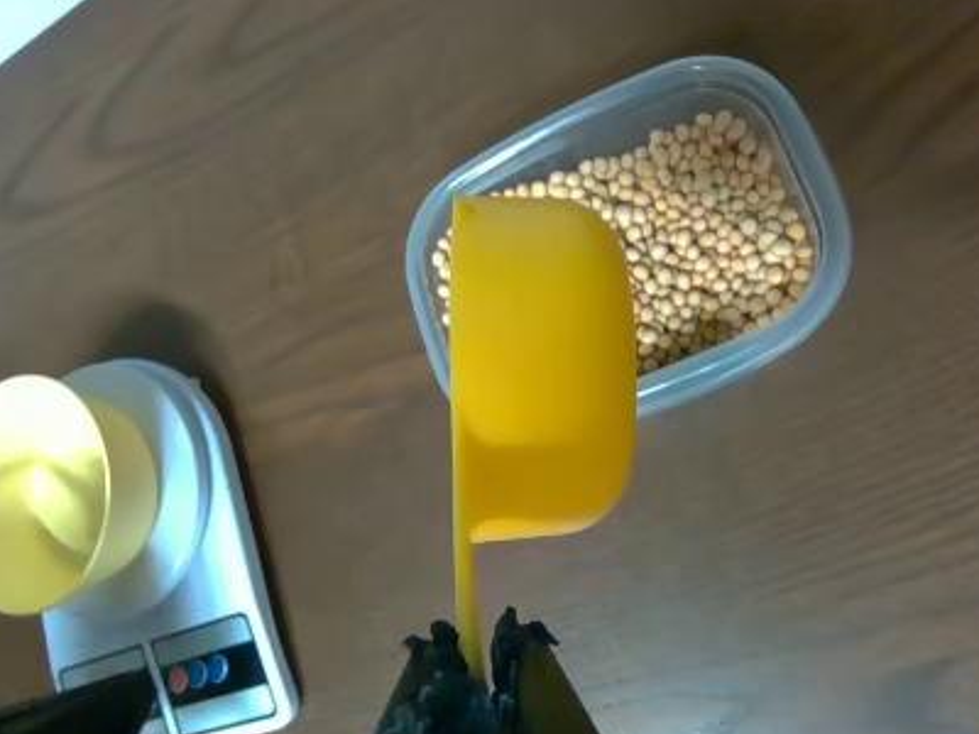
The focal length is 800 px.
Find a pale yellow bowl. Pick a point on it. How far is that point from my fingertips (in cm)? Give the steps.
Where the fingertips would meet: pixel (455, 705), depth ~ 9.5 cm
Pale yellow bowl: pixel (50, 470), depth ~ 44.1 cm
Forward = object depth - fingertip depth = 44.1 - 9.5 = 34.6 cm
Right of the fingertips ~ -22.7 cm
Down from the fingertips ~ -0.3 cm
Straight-line distance = sqrt(forward**2 + right**2 + down**2) = sqrt(34.6**2 + (-22.7)**2 + (-0.3)**2) = 41.4 cm
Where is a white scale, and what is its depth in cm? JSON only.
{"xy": [174, 617], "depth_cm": 42.3}
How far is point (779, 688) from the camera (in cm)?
32.5
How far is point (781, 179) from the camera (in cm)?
29.2
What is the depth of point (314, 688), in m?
0.412
